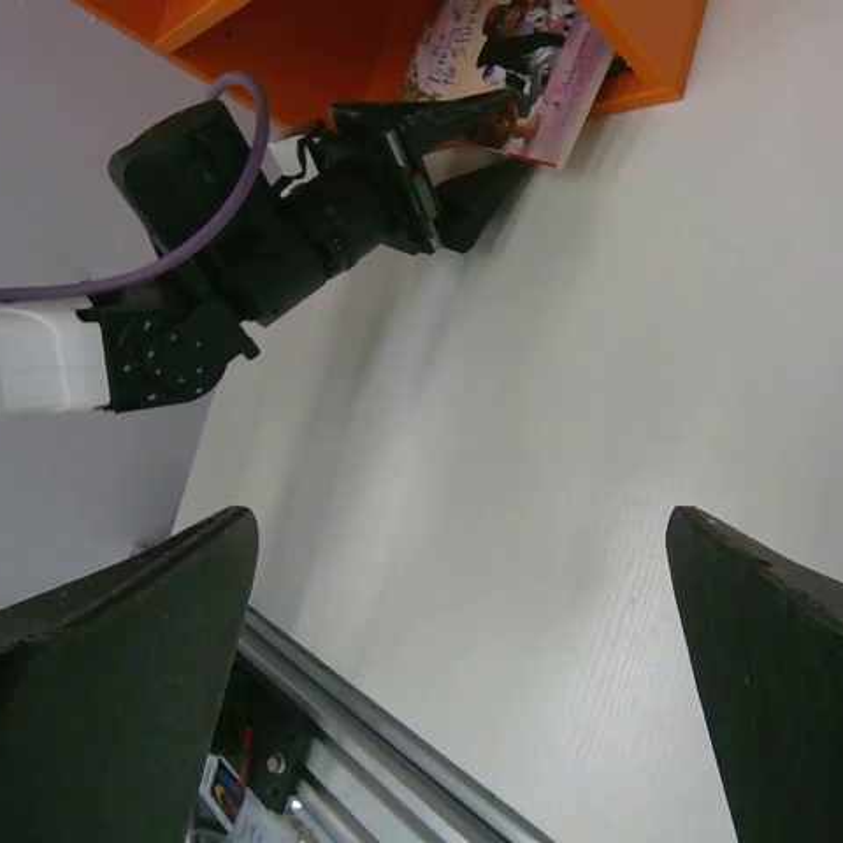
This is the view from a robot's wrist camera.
In which direction and by how much should the end effector translate sideways to align with the pinkish book?

Centering the tool tip on the pinkish book calls for a sideways translation of 43 mm right.

